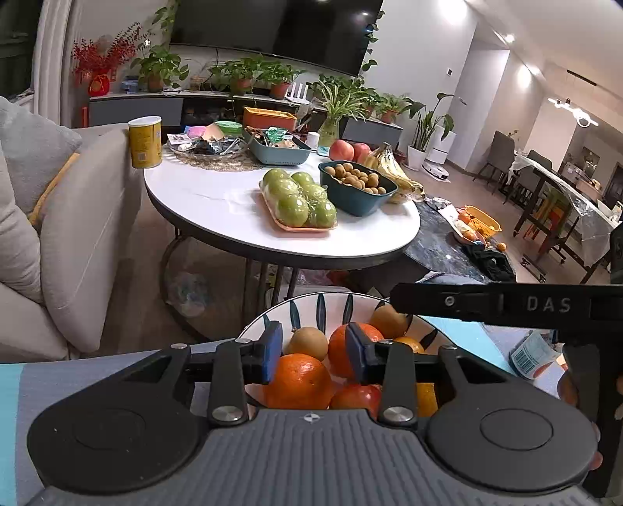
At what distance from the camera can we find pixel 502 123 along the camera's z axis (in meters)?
3.536

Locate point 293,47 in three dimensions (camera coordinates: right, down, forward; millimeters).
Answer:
(-144, -1689, 1861)

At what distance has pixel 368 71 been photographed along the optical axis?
2.266m

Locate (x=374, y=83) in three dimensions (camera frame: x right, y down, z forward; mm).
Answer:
(603, -1700, 2375)

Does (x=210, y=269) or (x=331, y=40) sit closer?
(x=210, y=269)

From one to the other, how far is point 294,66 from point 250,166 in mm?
1802

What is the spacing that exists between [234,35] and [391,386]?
2.365 meters

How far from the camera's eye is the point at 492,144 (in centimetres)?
349.0

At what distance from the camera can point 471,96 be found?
3.234m

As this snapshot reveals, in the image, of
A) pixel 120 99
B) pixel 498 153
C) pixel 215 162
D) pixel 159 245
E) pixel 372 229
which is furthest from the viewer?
pixel 498 153

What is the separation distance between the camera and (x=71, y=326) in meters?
0.371

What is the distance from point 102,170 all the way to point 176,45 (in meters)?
1.800

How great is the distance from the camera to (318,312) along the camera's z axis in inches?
8.24

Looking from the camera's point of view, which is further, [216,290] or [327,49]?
[327,49]

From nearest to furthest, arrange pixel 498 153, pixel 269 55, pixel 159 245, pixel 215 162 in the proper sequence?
pixel 215 162 → pixel 159 245 → pixel 269 55 → pixel 498 153

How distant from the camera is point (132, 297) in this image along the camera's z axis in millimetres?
807

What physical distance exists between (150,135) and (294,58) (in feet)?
6.267

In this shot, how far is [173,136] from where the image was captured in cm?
75.2

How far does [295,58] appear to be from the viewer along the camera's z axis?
6.348ft

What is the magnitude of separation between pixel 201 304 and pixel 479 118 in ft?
14.340

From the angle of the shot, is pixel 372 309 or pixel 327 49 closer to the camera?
pixel 372 309

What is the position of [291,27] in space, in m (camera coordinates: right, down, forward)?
(-0.157, -1.821, 1.731)

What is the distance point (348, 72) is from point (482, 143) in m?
2.644
